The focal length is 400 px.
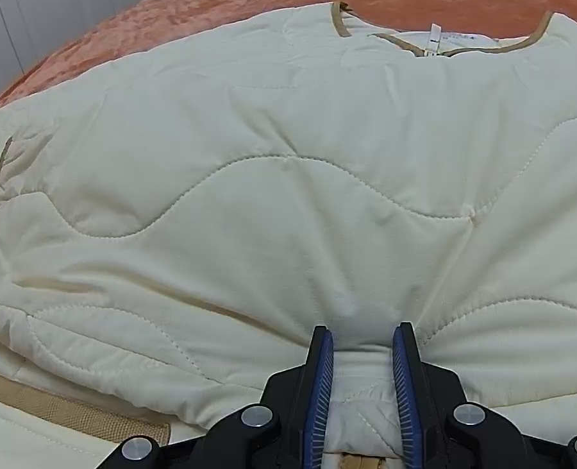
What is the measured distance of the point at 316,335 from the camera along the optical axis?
109 mm

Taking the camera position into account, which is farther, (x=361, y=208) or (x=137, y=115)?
(x=137, y=115)

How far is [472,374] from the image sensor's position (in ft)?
0.30

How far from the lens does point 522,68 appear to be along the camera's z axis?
0.477 ft

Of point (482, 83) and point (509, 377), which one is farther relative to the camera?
point (482, 83)

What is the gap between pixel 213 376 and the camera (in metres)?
0.11

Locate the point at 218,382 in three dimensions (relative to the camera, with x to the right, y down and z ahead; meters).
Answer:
(-0.021, 0.041, 0.107)

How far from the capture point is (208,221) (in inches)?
5.27

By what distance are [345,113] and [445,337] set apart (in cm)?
9.1

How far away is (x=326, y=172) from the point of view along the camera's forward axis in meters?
0.14

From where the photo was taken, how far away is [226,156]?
0.14 meters

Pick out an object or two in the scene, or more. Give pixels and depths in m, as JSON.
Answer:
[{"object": "cream quilted jacket", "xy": [352, 171], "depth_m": 0.135}]

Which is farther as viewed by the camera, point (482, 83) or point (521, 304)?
point (482, 83)

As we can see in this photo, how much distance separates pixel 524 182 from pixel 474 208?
0.066 feet

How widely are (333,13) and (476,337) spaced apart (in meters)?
0.29

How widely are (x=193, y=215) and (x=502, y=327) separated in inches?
4.11

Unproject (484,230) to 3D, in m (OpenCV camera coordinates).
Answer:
(0.060, -0.002, 0.113)

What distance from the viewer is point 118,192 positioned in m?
0.15
